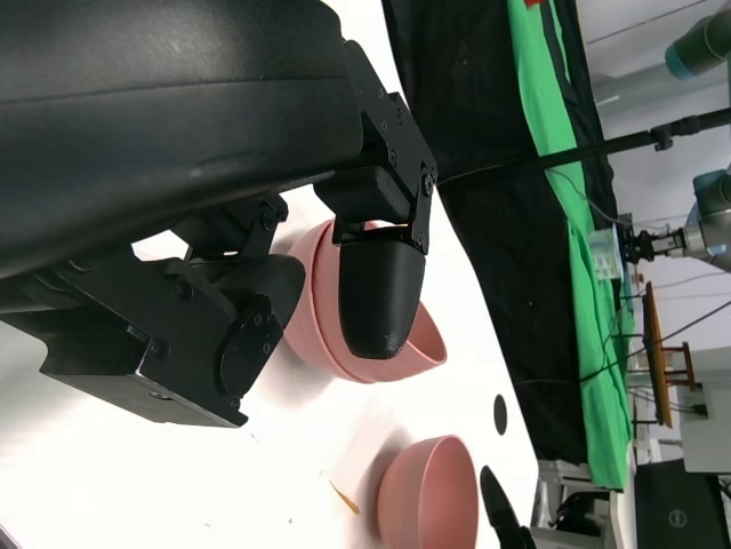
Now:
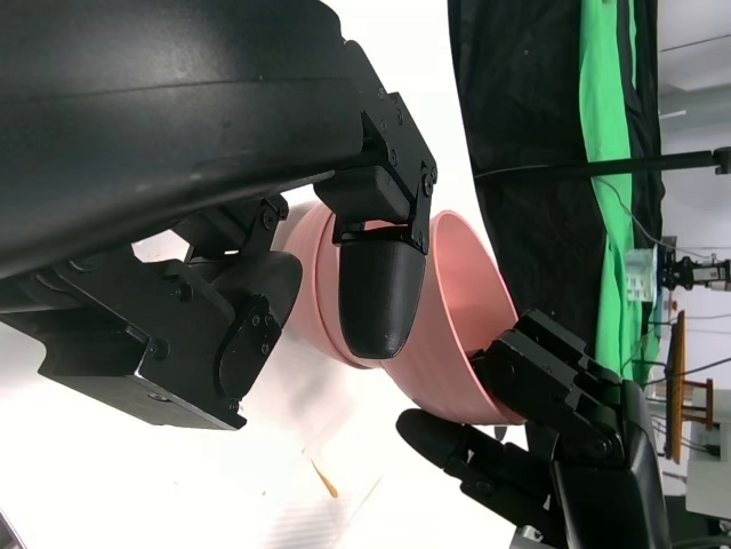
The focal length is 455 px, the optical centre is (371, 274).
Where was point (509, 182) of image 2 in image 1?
[469, 185]
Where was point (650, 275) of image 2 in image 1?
[614, 252]
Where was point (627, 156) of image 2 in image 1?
[574, 145]
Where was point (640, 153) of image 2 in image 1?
[584, 141]
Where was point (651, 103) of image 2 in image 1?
[586, 93]
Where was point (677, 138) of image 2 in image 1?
[616, 122]
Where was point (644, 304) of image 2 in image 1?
[613, 281]
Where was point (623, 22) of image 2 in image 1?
[548, 23]
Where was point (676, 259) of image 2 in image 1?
[635, 234]
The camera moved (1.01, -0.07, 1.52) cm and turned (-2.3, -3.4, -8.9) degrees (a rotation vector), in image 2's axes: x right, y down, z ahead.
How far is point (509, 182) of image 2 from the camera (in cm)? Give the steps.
Same point in image 1: (469, 185)
Lens distortion: small
Corrected for the turn = (469, 185) rotated by (2.3, 3.4, 8.9) degrees = (513, 183)
Shift in x = 513 - 509 = 4 px, too small to triangulate
Estimated depth ~ 88.2 cm
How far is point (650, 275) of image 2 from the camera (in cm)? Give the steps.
Same point in image 1: (614, 252)
Lens distortion: small
Corrected for the turn = (614, 252) rotated by (2.3, 3.4, 8.9) degrees = (652, 274)
Shift in x = 652 - 650 = 2 px, too small to triangulate
Estimated depth ~ 91.8 cm
